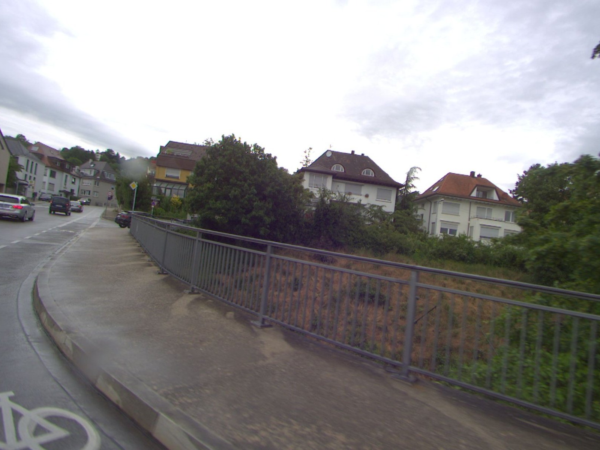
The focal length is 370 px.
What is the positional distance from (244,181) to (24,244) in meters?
17.1

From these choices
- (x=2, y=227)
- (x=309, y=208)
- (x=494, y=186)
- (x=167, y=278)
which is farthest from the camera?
(x=494, y=186)

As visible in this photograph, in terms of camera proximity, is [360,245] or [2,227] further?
[360,245]

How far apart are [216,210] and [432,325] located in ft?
60.9

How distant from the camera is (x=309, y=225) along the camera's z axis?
3366 centimetres

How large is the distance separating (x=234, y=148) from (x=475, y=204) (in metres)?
43.6

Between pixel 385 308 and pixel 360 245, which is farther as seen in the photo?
pixel 360 245

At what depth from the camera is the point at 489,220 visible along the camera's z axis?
56.2m

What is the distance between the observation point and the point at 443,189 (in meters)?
58.7

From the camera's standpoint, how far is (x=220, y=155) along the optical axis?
1170 inches

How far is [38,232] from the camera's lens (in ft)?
57.6

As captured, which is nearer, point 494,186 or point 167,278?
point 167,278

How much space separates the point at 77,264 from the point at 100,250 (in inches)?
141

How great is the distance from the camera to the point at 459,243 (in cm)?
3650

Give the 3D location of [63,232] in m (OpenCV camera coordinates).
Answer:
(-12.18, 0.39, 19.59)

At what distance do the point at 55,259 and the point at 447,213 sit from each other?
56373 millimetres

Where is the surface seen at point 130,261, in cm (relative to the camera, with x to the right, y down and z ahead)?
(-469, 99, 1043)

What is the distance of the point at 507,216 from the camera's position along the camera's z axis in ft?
203

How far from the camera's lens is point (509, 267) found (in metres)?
35.7

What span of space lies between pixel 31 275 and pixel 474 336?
27961mm

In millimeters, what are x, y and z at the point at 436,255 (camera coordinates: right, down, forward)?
(13287, 2844, 35360)

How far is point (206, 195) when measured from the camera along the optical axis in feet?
93.1

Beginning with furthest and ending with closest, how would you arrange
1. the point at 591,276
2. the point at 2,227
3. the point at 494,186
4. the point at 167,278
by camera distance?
the point at 494,186, the point at 2,227, the point at 167,278, the point at 591,276
